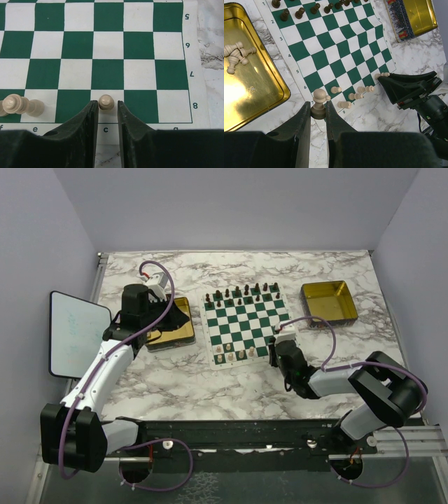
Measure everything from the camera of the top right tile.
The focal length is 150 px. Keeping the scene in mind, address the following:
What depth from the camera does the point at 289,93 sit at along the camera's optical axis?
0.817 ft

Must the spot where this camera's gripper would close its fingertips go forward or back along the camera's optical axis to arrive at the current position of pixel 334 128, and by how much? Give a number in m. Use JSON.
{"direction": "back", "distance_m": 0.067}

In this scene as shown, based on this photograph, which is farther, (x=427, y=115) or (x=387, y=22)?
(x=387, y=22)

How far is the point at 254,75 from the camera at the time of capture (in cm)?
26.8

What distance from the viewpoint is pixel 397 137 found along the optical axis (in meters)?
0.034

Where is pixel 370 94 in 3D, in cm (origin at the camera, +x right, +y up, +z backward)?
(9.4, -2.9, -42.4)

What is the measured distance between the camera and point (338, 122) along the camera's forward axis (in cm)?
9.1

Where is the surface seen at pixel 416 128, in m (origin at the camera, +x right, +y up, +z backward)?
(0.277, -0.154, -0.532)

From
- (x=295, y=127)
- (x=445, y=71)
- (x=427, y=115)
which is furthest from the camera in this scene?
(x=427, y=115)

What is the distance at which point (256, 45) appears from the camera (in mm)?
268

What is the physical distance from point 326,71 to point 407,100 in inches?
7.92

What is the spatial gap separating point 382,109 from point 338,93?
0.159m

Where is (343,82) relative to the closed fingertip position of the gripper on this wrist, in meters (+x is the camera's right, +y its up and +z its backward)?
(0.035, 0.024, -0.229)

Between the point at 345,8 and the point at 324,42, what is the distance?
122 millimetres

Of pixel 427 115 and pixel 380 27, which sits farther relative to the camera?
pixel 380 27

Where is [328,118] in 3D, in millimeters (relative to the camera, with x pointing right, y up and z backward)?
(-5, -23, -100)

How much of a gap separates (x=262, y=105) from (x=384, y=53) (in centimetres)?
37.0

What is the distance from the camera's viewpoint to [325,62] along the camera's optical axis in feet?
1.158

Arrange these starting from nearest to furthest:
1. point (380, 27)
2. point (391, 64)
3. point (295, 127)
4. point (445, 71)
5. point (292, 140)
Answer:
point (292, 140) < point (295, 127) < point (445, 71) < point (380, 27) < point (391, 64)

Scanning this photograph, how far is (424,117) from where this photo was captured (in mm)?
359

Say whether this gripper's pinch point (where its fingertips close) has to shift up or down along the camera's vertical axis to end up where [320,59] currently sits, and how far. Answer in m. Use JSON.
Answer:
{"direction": "up", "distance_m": 0.076}

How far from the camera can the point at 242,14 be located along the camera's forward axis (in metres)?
0.234

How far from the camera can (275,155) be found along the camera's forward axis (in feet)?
0.148

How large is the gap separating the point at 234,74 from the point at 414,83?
0.358m

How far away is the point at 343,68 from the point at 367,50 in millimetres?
102

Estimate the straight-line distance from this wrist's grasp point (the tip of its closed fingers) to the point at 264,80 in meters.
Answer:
0.176

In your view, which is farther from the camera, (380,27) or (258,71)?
(380,27)
